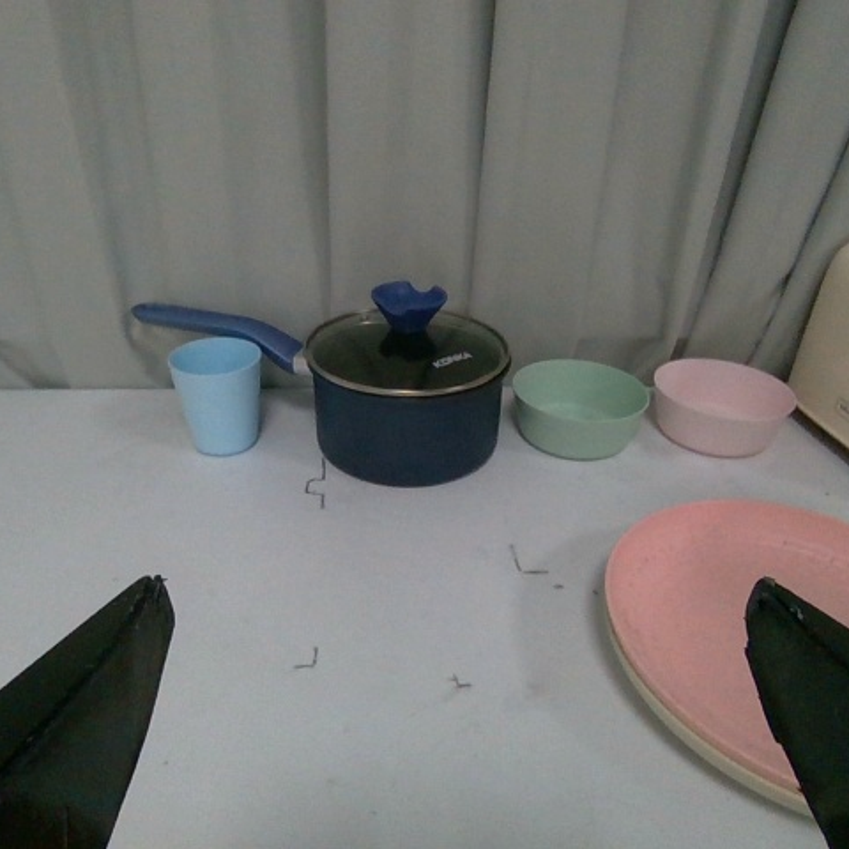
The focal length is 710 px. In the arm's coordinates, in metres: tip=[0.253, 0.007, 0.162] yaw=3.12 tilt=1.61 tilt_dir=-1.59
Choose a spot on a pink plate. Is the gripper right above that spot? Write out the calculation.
Pink plate: at (685, 570)
Where the gripper would land: below the picture
Offset right in the picture: about 0.201 m
Offset up in the picture: about 0.295 m
Picture right, in the arm's axes = (cos(yaw), sin(yaw)) = (cos(3.12), sin(3.12)) = (-1.000, 0.022)
Picture up, in the arm's axes = (-sin(yaw), cos(yaw)) = (-0.022, -1.000)
Move = offset right * picture right + offset up * picture up = 0.201 * (-1.000, 0.022) + 0.295 * (-0.022, -1.000) = (-0.207, -0.291) m
Target = tip + move = (0.253, 0.007) + (-0.207, -0.291) = (0.046, -0.284) m
Distance to move = sqrt((-0.207)^2 + (-0.291)^2) = 0.357 m
Lined up (within 0.02 m)? 0.357 >= 0.02, so no
